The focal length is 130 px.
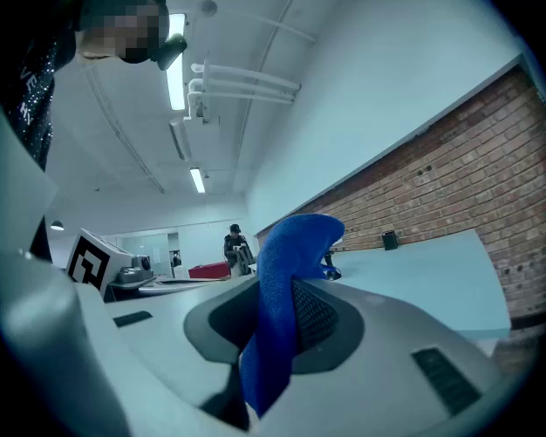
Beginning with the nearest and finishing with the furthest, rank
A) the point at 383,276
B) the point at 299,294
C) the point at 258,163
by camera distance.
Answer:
the point at 299,294 < the point at 383,276 < the point at 258,163

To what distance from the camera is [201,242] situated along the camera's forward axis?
4069 mm

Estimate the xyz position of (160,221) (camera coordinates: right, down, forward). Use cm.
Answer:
(-383.6, 12.1, 371.0)

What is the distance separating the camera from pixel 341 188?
1.241m

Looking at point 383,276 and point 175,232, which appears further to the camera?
point 175,232

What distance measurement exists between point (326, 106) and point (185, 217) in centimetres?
477.1

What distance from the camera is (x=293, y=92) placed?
4.462 ft

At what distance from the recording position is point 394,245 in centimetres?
72.9

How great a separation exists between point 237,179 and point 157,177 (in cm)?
243.9

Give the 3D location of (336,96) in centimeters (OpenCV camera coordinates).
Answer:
(58.4, -113.4, 87.1)

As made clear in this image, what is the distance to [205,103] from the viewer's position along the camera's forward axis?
152.7cm

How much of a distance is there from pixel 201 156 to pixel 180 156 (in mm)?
389

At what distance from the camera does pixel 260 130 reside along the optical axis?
7.543 feet

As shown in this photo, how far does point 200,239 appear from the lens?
13.378 ft

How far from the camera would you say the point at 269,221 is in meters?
2.923

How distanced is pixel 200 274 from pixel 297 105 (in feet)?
13.573

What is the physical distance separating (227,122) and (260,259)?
2.822 metres

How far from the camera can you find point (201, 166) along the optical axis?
3033 mm

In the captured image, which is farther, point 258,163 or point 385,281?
point 258,163

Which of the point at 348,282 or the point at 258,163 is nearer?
the point at 348,282

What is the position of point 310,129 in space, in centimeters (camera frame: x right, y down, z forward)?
(42.9, -101.3, 128.8)

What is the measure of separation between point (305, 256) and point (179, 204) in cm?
514.5

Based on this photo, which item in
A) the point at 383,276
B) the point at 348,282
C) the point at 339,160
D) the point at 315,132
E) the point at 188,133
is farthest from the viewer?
the point at 188,133
